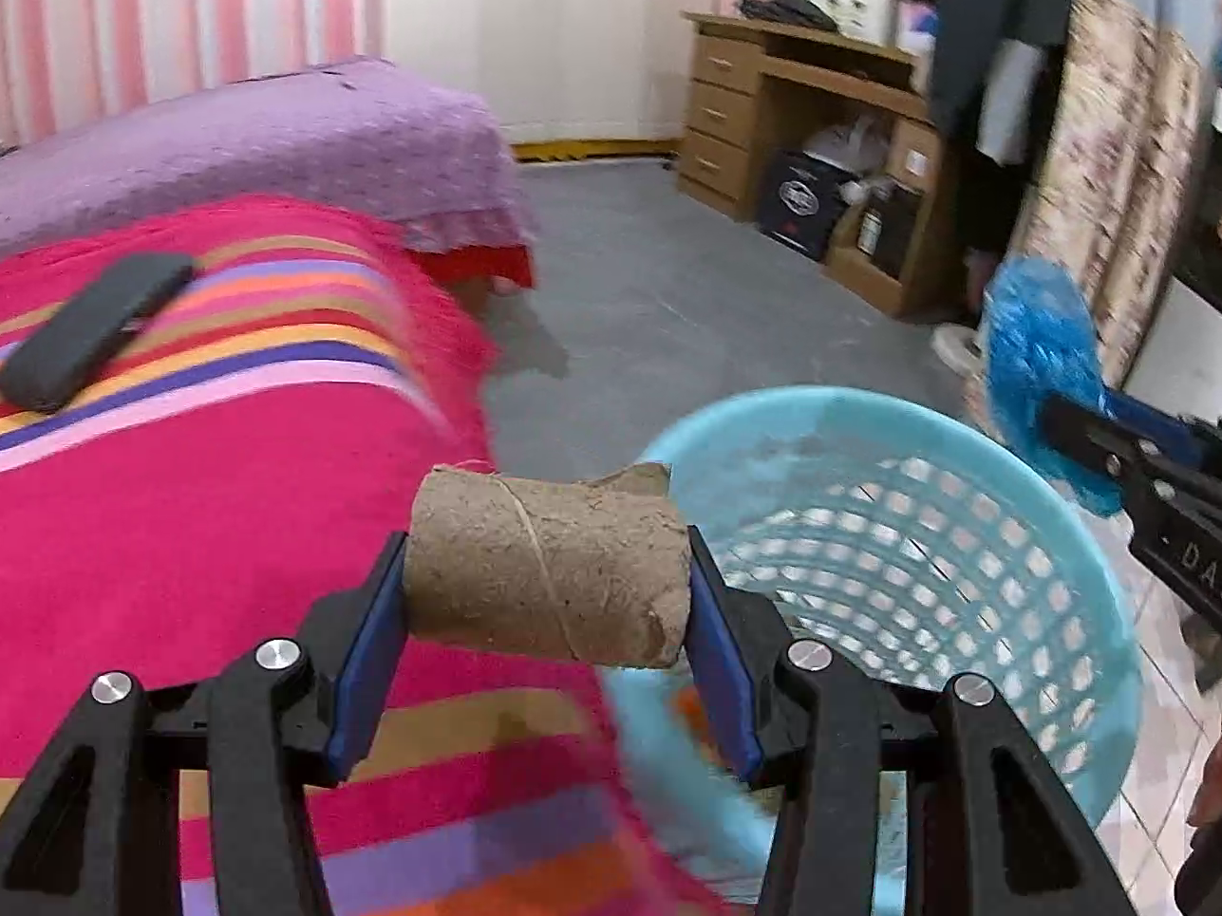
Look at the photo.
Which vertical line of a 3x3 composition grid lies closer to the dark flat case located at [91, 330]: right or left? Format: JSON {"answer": "left"}
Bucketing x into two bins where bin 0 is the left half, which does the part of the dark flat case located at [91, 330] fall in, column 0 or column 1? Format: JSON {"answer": "column 0"}
